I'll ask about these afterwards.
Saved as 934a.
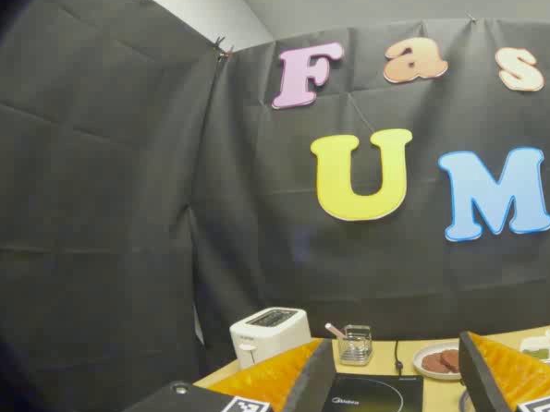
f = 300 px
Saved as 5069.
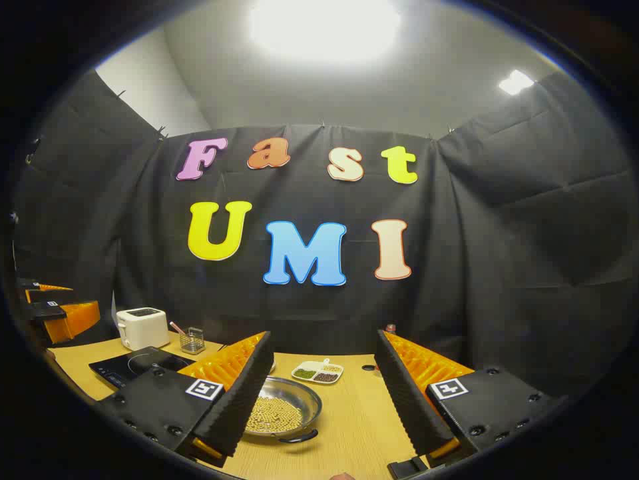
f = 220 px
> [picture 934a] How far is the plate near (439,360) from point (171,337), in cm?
90.1 cm
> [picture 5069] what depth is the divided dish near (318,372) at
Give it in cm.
60.4 cm
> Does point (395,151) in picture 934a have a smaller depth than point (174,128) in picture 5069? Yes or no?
yes
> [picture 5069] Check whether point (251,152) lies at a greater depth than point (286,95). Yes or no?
no
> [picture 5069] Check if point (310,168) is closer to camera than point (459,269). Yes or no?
no
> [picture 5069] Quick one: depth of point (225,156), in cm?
107.9 cm
